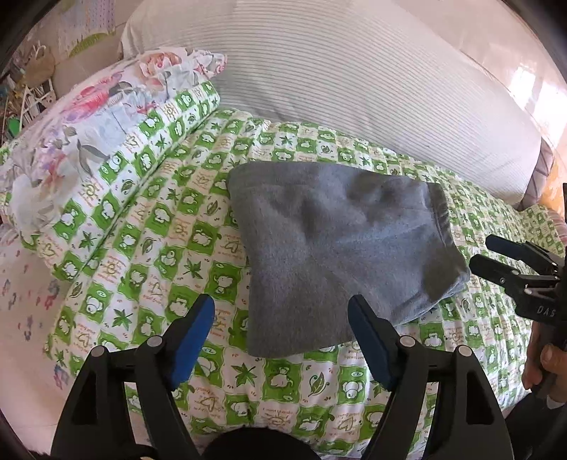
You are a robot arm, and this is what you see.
striped pillow pixel = [354, 88]
camera depth of the spot at [278, 84] = 40.8 cm
